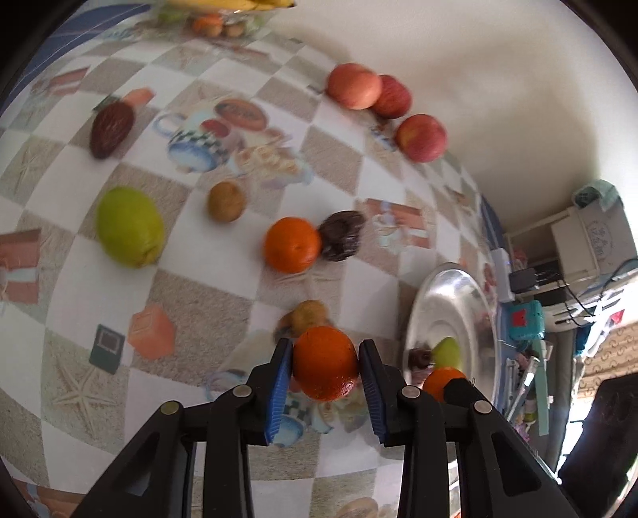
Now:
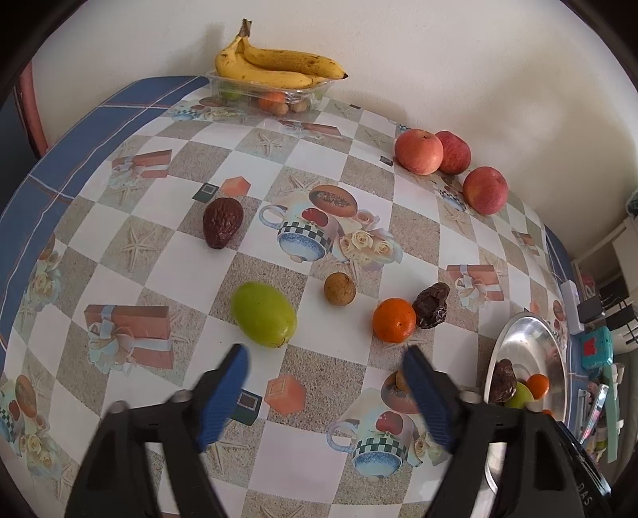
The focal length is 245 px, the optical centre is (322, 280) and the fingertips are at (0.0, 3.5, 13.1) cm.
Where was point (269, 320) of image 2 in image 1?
[128, 229]
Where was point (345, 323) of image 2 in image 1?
[230, 245]
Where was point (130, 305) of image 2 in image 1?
[10, 232]
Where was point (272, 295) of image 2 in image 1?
[138, 199]
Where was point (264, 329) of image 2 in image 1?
[121, 241]
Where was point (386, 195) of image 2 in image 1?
[306, 116]
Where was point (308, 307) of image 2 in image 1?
[187, 224]
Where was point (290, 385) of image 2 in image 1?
[158, 320]
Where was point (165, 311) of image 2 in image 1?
[38, 234]
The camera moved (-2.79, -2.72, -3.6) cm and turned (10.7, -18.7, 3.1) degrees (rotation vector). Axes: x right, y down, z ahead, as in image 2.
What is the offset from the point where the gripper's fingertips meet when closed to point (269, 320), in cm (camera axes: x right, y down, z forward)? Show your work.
Match in image 1: (128, 229)
Lens distortion: too large to triangulate
Estimated depth ≈ 15.5 cm
Right of the camera = (x − centre x) × depth ÷ focal length = (269 − 322) × 15.5 ÷ 245 = -3.4 cm
Down from the camera = (y − centre y) × depth ÷ focal length = (320 − 280) × 15.5 ÷ 245 = 2.5 cm
Offset = (right, down, depth) − fingertips = (-3.4, 2.5, 15.5) − (0.0, 3.5, 13.1) = (-3.4, -1.0, 2.4) cm
Between the fingers? no
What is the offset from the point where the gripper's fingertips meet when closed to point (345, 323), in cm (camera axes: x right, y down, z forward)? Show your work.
Match in image 1: (230, 245)
Lens distortion: too large to triangulate
Estimated depth ≈ 20.2 cm
Right of the camera = (x − centre x) × depth ÷ focal length = (345 − 322) × 20.2 ÷ 245 = 1.9 cm
Down from the camera = (y − centre y) × depth ÷ focal length = (323 − 280) × 20.2 ÷ 245 = 3.5 cm
Offset = (right, down, depth) − fingertips = (1.9, 3.5, 20.2) − (0.0, 3.5, 13.1) = (1.9, 0.0, 7.1) cm
Between the fingers? no
